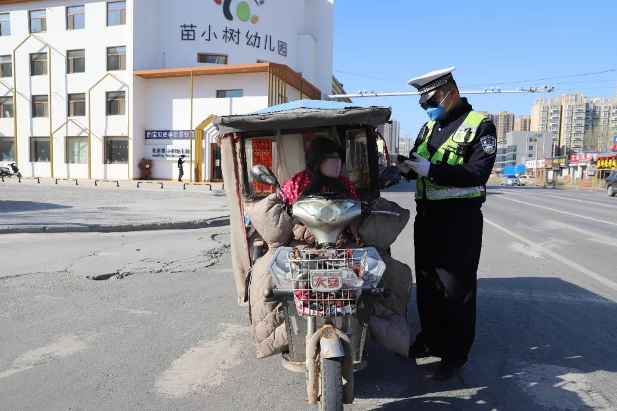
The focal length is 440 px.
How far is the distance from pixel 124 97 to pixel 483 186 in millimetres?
29905

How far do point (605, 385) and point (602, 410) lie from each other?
42 centimetres

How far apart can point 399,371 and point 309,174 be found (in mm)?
1607

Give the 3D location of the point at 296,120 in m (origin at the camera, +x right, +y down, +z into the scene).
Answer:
(-0.09, -0.62, 3.18)

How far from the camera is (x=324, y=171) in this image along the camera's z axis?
124 inches

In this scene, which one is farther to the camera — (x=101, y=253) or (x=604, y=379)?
(x=101, y=253)

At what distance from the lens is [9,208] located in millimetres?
12359

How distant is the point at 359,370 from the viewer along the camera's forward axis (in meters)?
3.21

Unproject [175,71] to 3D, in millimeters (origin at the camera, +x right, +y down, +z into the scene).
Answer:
(-8267, -8337, 27234)

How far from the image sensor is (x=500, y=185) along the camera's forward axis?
52.9 metres

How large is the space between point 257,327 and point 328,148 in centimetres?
135

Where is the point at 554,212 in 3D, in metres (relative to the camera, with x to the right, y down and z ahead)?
(8.50, 0.23, 15.19)

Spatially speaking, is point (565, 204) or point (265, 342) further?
point (565, 204)

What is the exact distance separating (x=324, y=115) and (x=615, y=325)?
11.3 feet

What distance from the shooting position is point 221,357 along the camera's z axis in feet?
11.4

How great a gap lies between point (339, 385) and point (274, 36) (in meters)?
33.5

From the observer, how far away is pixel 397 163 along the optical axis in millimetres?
3215

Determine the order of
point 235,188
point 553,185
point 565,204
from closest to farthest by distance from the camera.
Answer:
point 235,188 < point 565,204 < point 553,185

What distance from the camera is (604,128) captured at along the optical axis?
66000 mm

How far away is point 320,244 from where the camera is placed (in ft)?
9.12

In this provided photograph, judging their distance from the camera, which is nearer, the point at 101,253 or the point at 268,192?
the point at 268,192

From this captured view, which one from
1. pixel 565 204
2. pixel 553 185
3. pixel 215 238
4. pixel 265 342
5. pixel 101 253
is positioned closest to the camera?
pixel 265 342

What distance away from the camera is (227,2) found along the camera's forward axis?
29828 mm
